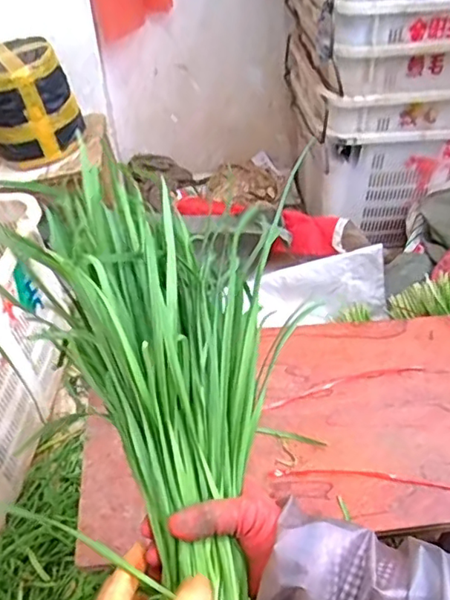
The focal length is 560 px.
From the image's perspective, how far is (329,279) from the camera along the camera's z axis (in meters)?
1.429

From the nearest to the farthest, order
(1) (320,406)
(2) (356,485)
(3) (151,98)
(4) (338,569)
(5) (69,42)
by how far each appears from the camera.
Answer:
(4) (338,569)
(2) (356,485)
(1) (320,406)
(5) (69,42)
(3) (151,98)

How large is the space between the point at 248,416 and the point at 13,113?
4.188ft

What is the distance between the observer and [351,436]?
736 millimetres

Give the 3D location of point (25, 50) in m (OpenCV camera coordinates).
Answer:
(-0.457, -0.559, 1.513)

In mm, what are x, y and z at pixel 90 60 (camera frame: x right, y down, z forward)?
(-356, -626, 1739)

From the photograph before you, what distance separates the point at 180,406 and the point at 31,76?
1263mm

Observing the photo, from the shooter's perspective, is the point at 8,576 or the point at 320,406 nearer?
the point at 320,406

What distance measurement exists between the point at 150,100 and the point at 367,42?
0.783m

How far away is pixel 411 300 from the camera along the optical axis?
126.5 cm

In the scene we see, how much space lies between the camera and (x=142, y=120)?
1.979m

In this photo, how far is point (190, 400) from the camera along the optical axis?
40.1 centimetres

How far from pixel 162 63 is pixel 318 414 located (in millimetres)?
1444

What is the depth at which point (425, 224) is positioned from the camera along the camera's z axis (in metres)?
1.543

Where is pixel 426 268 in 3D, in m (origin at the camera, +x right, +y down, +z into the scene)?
(0.525, -0.072, 1.444)

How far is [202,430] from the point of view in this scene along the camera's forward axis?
1.294 feet

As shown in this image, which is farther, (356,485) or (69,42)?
(69,42)

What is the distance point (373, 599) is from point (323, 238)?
1.225 metres

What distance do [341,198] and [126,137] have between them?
774mm

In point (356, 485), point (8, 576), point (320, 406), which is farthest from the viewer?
point (8, 576)

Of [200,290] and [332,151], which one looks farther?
[332,151]

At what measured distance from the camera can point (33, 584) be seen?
0.834 m

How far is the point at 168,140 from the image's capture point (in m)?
2.035
